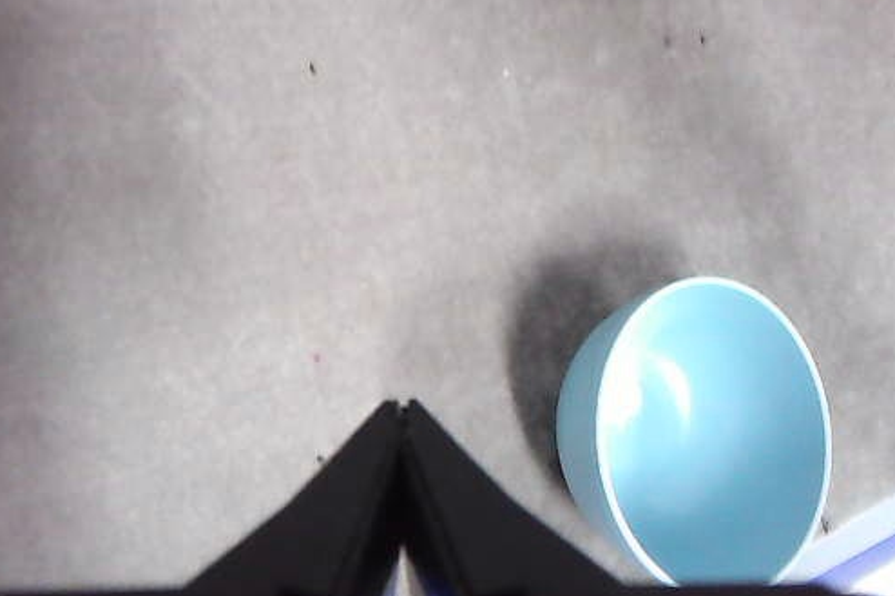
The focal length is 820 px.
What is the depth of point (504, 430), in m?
0.335
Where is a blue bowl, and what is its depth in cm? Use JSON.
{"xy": [694, 410], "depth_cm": 37.1}
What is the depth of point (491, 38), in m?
0.360
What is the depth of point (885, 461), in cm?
43.5
